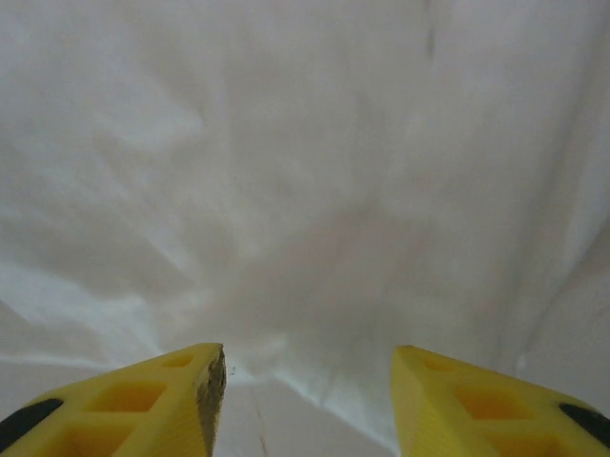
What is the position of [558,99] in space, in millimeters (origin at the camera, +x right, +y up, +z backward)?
(73, 37, -106)

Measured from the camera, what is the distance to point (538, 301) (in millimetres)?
121

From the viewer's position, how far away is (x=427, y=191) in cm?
12.3

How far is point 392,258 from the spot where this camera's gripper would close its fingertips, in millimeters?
53

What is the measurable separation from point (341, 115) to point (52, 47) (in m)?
0.123

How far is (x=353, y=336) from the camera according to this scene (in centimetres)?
14.3

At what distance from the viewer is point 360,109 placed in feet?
0.401

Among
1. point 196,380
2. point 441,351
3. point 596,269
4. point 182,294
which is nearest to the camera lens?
point 196,380

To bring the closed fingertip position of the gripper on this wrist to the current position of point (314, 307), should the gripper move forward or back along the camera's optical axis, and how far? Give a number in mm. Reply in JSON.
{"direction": "forward", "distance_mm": 51}

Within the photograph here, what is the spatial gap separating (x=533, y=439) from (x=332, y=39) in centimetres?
11.5

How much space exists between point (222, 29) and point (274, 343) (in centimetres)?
12.0

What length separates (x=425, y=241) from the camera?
0.415 feet

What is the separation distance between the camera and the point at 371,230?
13.1cm

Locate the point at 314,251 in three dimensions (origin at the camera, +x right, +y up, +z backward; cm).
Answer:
(0.4, -0.9, -13.9)

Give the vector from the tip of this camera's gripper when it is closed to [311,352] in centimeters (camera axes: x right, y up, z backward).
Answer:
(0.2, -1.6, -5.6)

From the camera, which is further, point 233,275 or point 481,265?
point 233,275

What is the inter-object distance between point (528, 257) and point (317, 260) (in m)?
0.070

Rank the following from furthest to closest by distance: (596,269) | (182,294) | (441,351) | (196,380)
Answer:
1. (182,294)
2. (441,351)
3. (596,269)
4. (196,380)

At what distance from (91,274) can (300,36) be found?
13.9 cm

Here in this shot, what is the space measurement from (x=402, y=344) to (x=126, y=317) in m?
0.125

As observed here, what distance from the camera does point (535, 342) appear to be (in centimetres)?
12.4

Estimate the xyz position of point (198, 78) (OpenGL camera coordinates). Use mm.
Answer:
(-38, 55, -136)

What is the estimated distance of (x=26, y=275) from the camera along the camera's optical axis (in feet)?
0.615

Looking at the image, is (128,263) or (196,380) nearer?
(196,380)

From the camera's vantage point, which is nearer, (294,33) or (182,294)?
(294,33)

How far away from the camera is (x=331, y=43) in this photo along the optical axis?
12.0cm

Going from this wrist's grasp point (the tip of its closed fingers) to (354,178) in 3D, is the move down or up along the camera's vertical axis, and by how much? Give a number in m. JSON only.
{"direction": "up", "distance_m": 0.051}
